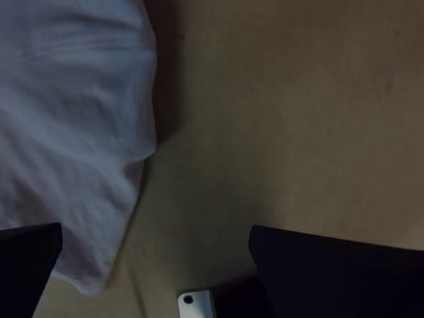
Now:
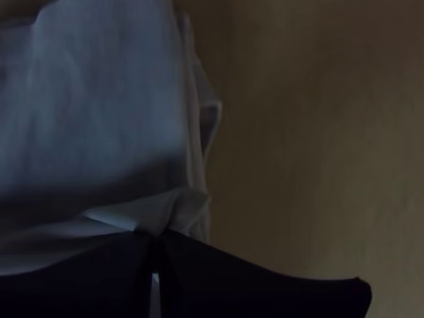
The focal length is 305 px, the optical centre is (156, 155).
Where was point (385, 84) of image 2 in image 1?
out of view
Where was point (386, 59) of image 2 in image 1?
out of view
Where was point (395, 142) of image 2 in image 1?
out of view
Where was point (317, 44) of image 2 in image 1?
out of view
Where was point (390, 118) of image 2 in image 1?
out of view
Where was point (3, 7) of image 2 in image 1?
out of view
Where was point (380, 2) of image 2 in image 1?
out of view
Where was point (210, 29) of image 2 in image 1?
out of view
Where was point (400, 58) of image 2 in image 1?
out of view
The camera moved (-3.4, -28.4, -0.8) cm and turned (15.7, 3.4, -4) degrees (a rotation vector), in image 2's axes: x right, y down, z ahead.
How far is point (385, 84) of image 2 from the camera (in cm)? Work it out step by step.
In image 1: out of view, so can't triangulate
Depth ~ 14.8 cm
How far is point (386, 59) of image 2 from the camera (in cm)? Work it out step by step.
In image 1: out of view, so can't triangulate
Depth ~ 14.7 cm
